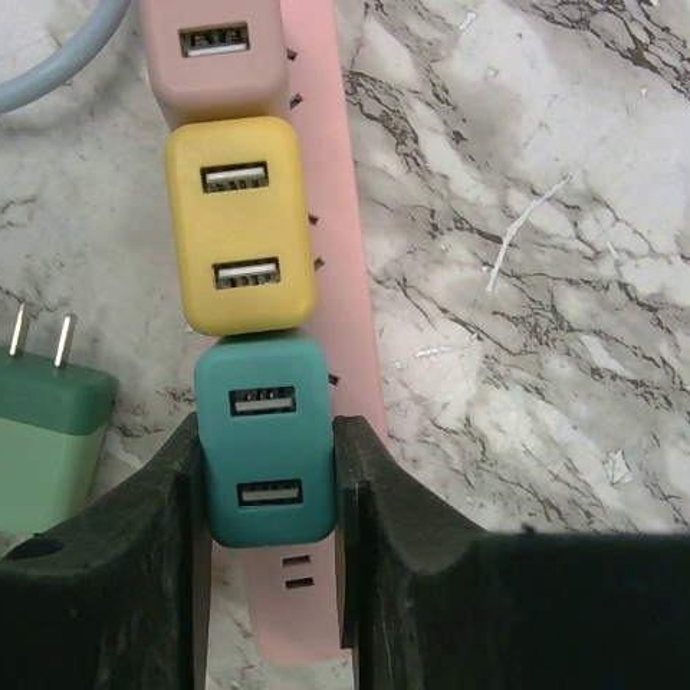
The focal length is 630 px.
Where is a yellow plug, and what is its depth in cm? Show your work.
Position in the image: (237, 197)
Endpoints: (228, 119), (253, 331)
Size in the image = sqrt((253 - 228)**2 + (331 - 119)**2) = 213 px
Actual size ~ 3.9 cm
Distance from the camera = focal length * actual size / size in the image = 630 * 3.9 / 213 = 11.5 cm
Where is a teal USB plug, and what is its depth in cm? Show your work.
Position in the image: (263, 373)
Endpoints: (257, 334), (276, 544)
Size in the image = sqrt((276 - 257)**2 + (544 - 334)**2) = 211 px
Actual size ~ 4.1 cm
Distance from the camera = focal length * actual size / size in the image = 630 * 4.1 / 211 = 12.2 cm
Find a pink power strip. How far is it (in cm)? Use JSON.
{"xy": [296, 633], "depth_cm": 17.4}
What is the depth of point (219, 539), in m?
0.120
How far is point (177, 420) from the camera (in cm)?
19.2
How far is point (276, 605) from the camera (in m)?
0.172
